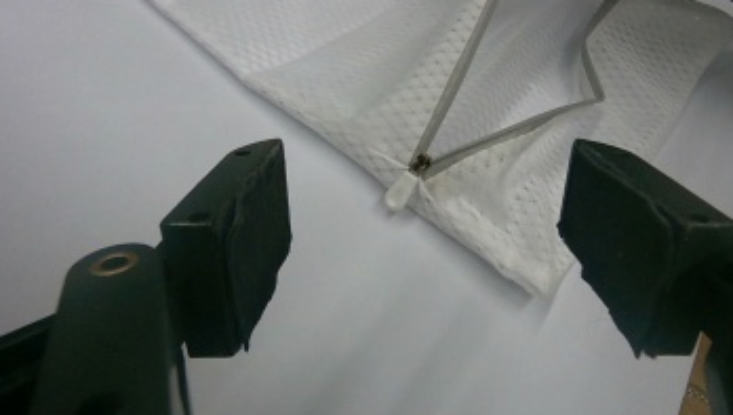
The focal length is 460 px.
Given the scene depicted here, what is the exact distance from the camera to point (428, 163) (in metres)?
0.23

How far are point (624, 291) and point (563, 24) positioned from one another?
0.30 m

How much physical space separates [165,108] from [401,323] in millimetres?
161

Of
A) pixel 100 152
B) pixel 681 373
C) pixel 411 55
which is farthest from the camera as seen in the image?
pixel 411 55

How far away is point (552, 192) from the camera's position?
23.8 cm

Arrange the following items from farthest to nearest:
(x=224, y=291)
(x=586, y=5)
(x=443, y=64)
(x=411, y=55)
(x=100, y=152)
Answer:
(x=586, y=5), (x=411, y=55), (x=443, y=64), (x=100, y=152), (x=224, y=291)

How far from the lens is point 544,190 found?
238mm

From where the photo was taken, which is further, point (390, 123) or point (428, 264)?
point (390, 123)

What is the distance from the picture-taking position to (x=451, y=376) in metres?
0.18

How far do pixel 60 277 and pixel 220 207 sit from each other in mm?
145

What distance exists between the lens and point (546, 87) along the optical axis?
284 mm

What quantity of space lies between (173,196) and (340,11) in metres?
0.17

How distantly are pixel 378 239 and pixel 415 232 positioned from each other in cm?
1.9

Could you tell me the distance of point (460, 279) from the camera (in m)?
0.20

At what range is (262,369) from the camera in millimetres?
174

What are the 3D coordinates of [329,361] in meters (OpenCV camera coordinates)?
(-0.014, 0.059, 0.179)

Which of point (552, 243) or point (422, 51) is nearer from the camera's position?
point (552, 243)

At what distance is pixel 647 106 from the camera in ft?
0.95

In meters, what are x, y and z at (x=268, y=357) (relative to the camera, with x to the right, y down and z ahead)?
(-0.037, 0.056, 0.177)

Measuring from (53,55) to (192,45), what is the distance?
0.07 meters

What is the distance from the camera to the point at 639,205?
76mm

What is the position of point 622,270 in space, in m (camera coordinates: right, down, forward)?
(0.047, 0.012, 0.081)
